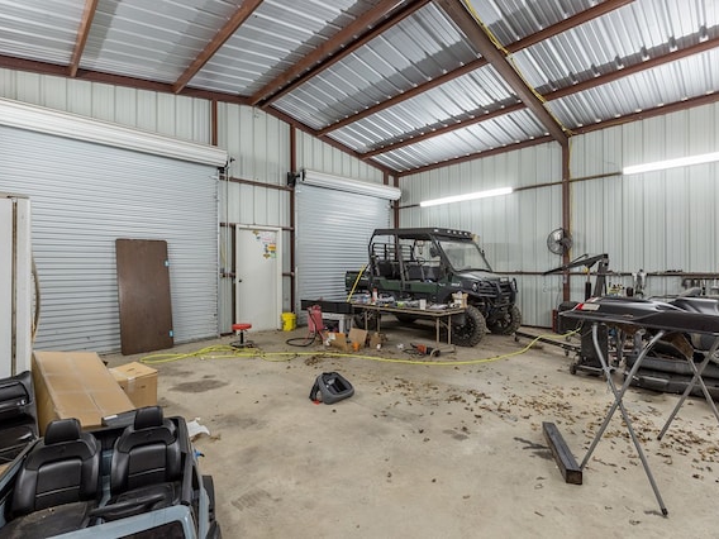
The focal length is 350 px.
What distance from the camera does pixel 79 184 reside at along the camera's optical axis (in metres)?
5.22

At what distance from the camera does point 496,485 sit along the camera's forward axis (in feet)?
6.85

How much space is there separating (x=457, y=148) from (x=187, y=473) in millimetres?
8121

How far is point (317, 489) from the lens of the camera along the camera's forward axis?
2.06m

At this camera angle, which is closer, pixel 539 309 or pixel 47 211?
pixel 47 211

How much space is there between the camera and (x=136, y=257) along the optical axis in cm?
557

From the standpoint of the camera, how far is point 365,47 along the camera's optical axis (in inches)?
210

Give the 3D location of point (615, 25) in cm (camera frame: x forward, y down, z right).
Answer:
(445, -307, 323)

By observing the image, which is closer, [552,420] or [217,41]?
[552,420]

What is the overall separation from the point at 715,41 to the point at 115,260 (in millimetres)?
8761

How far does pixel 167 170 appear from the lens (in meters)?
5.99

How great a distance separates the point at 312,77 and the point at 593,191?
5.61 metres

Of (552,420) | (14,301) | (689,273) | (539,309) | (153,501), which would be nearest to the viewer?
(153,501)

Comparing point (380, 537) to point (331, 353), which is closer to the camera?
point (380, 537)

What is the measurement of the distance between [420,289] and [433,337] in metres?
0.96

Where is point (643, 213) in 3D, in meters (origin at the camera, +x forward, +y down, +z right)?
(6.18, -0.98, 4.96)

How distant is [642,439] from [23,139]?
7612 mm

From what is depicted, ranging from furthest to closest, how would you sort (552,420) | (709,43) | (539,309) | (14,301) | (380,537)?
1. (539,309)
2. (709,43)
3. (552,420)
4. (14,301)
5. (380,537)

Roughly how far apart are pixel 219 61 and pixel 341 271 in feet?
15.9

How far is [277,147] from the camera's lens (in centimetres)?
759

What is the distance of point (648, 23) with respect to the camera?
14.2 ft

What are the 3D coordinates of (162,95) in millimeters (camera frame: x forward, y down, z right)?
(6074, -2990, -3380)

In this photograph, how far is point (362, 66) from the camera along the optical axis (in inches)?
227
